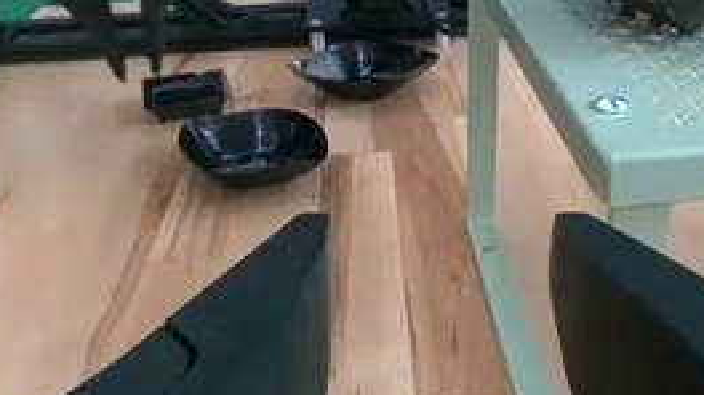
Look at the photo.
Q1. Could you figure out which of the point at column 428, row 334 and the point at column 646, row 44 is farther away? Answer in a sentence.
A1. The farther one is the point at column 428, row 334.

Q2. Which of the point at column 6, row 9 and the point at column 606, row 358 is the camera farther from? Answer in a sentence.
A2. The point at column 6, row 9 is the farther one.

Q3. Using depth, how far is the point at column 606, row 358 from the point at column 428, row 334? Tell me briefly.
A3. 29.9 cm

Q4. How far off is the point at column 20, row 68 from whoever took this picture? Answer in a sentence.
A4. The camera is 74.1 cm from the point at column 20, row 68.

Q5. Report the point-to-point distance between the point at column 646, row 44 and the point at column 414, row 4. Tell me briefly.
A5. 49.7 cm

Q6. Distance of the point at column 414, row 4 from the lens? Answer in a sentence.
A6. The point at column 414, row 4 sits about 73.3 cm away.

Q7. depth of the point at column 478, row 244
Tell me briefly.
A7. About 44.1 cm from the camera.

